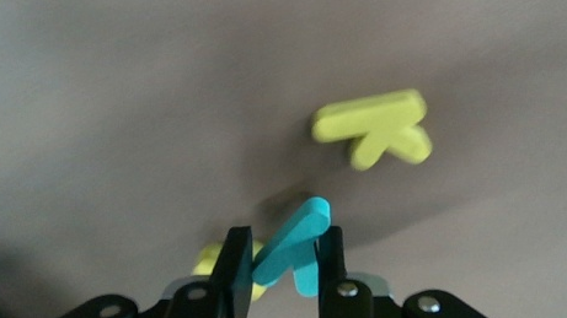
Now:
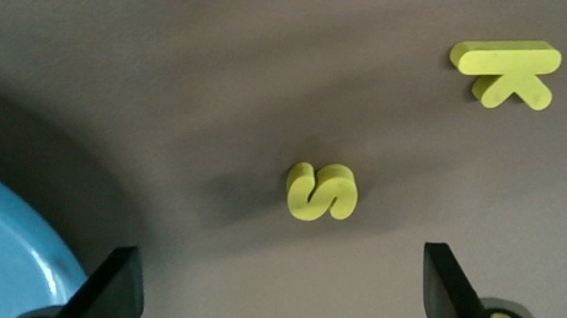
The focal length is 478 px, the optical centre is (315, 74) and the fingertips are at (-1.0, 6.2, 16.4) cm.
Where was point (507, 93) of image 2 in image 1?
[379, 152]
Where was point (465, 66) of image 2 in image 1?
[322, 135]
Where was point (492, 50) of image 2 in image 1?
[346, 113]
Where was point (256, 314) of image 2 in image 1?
out of view
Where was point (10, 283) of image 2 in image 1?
out of view
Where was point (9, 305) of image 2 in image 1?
out of view
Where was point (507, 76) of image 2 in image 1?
[373, 134]
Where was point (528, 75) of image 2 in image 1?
[396, 128]
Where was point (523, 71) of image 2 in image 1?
[388, 125]
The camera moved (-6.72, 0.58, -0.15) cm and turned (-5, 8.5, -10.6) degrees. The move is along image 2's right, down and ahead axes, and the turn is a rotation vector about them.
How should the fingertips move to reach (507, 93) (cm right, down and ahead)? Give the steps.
Match in image 1: (379, 152)
Lens distortion: small
With the camera's turn undone = (379, 152) rotated by (5, -8.5, 10.6) degrees = (296, 113)
Parallax in x = 296 - 507 = -211 px
Pixels from centre = 296 - 315 = -19 px
Depth = (focal length * move right - pixels from centre * move ahead) / parallax = (478 * (-6.72) - (-19) * (-0.15)) / (-211) = (-3212.16 - 2.85) / (-211) = -3215.01 / (-211) = 15.2 cm
Right of the camera = (x - centre x) * depth / focal length = (507 - 315) * 15.2 / 478 = 6.1 cm
Down from the camera = (y - centre y) * depth / focal length = (93 - 74) * 15.2 / 478 = 0.6 cm
Offset = (right, down, depth) - fingertips = (6.1, 0.6, 15.2) - (-1.0, 6.2, 16.4) = (7.1, -5.6, -1.2) cm
Between the fingers? no
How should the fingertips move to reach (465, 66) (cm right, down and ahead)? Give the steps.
Match in image 1: (322, 135)
Lens distortion: small
With the camera's turn undone = (322, 135) rotated by (5, -8.5, 10.6) degrees = (244, 87)
Parallax in x = 244 - 465 = -221 px
Pixels from centre = 244 - 315 = -71 px
Depth = (focal length * move right - pixels from centre * move ahead) / parallax = (478 * (-6.72) - (-71) * (-0.15)) / (-221) = (-3212.16 - 10.65) / (-221) = -3222.81 / (-221) = 14.6 cm
Right of the camera = (x - centre x) * depth / focal length = (465 - 315) * 14.6 / 478 = 4.6 cm
Down from the camera = (y - centre y) * depth / focal length = (66 - 74) * 14.6 / 478 = -0.2 cm
Offset = (right, down, depth) - fingertips = (4.6, -0.2, 14.6) - (-1.0, 6.2, 16.4) = (5.6, -6.4, -1.8) cm
Between the fingers? no
